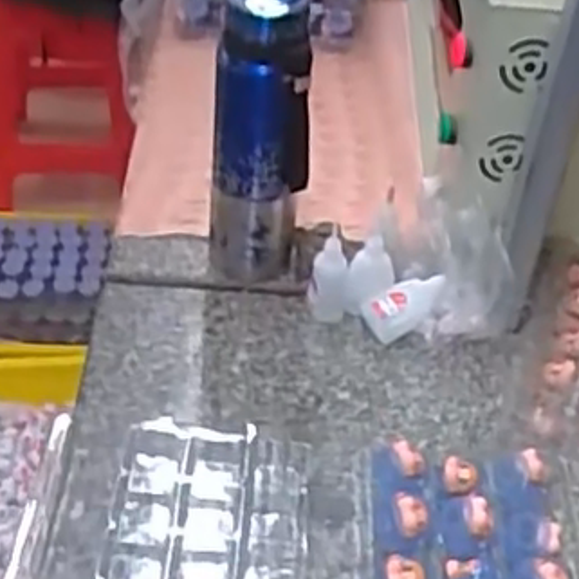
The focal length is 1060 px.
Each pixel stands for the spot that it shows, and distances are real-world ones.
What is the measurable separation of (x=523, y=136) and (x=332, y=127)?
1.367 feet

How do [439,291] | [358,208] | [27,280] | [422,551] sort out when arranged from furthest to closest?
[27,280]
[358,208]
[439,291]
[422,551]

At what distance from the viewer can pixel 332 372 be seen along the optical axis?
3.047 feet

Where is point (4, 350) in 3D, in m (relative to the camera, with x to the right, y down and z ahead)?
(-0.519, 0.112, 1.942)

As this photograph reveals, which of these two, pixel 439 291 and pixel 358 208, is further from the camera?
pixel 358 208

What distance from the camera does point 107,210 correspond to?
232.1 centimetres

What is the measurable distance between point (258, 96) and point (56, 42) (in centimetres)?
163.2

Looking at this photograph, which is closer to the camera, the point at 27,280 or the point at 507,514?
the point at 507,514

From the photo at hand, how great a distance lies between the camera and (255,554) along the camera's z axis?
0.77 metres

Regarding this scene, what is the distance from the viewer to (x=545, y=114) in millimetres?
882

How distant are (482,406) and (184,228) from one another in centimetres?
35.6

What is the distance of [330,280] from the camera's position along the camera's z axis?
98.0 cm

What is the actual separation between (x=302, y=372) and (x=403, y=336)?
0.11m

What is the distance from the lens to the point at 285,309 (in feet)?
3.27

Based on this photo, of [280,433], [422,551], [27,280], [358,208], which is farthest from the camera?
[27,280]

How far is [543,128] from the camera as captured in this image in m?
0.89

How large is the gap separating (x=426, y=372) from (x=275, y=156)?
23.2cm

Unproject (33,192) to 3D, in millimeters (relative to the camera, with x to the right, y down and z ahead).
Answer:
(-585, -223, 2429)

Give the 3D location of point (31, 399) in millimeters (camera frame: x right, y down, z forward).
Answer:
(-364, 155, 1503)

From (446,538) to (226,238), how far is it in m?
0.36

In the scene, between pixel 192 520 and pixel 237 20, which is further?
pixel 237 20

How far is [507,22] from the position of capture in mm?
848

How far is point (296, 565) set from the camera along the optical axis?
76.2 centimetres
